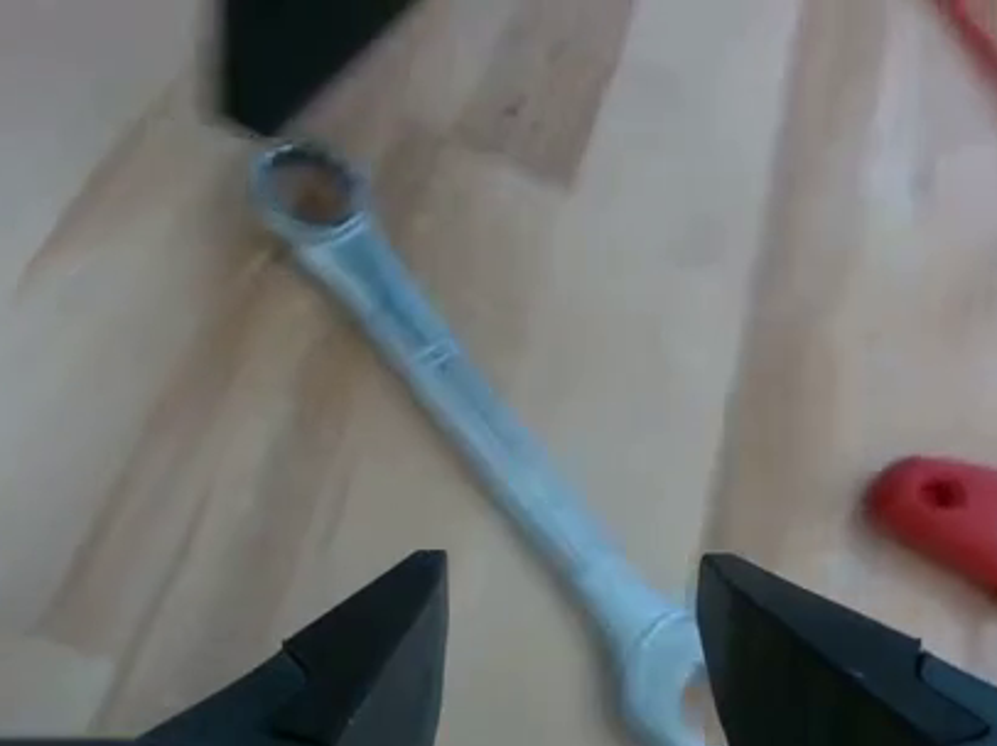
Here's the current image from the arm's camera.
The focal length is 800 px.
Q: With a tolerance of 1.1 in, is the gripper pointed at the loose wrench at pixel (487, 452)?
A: yes
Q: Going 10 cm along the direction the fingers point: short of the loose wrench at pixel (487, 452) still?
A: no
